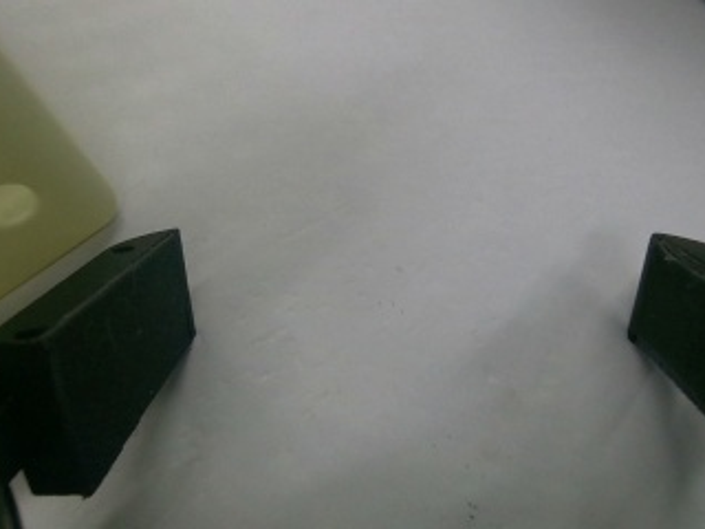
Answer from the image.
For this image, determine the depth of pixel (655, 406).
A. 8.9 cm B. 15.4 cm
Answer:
A
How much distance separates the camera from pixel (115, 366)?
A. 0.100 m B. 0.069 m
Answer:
B
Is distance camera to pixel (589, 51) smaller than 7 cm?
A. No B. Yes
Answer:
A
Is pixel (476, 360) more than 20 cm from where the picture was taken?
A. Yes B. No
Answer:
B
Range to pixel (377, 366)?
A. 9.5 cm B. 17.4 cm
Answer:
A
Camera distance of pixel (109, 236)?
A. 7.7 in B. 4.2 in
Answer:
B
